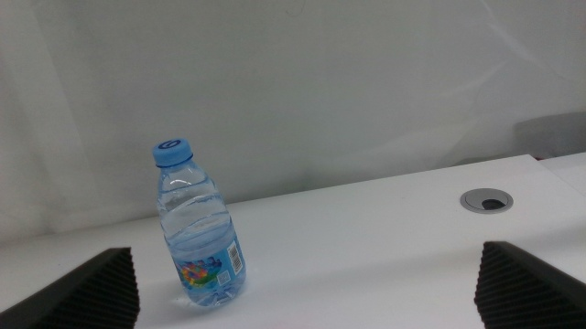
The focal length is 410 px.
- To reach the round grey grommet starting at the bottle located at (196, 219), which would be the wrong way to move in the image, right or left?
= left
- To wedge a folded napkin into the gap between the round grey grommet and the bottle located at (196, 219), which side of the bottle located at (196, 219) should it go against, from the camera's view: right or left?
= right
